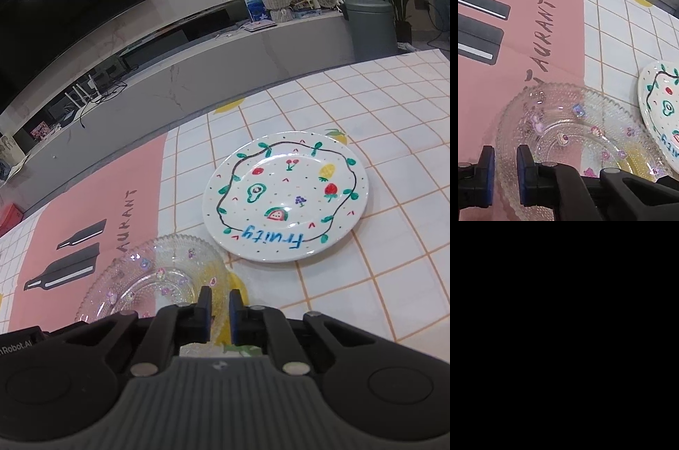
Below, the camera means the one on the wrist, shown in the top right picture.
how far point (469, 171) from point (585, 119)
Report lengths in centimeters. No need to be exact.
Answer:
Around 12 centimeters, point to point.
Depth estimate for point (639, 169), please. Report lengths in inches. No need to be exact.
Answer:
Maybe 8 inches.
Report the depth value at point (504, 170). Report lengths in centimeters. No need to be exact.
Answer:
It's roughly 17 centimeters from the lens.
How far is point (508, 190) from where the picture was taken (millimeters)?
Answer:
Depth: 162 millimeters.
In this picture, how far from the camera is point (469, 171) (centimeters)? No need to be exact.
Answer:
Its depth is about 10 centimeters.
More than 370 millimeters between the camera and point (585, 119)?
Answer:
no
